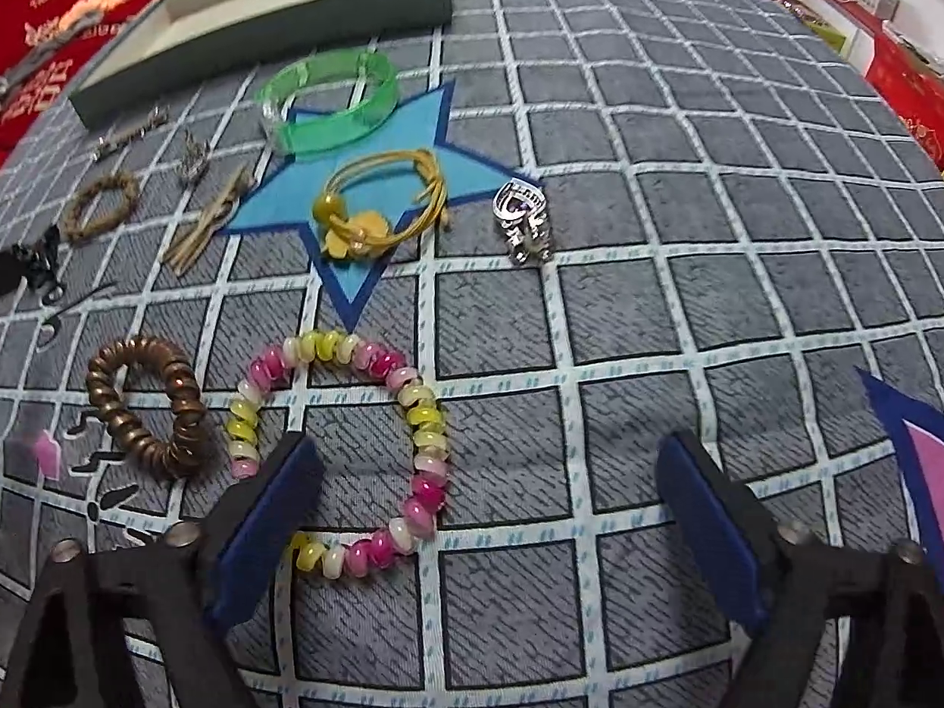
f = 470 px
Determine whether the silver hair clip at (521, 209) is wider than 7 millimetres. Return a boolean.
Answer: true
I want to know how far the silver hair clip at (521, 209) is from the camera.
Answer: 159 millimetres
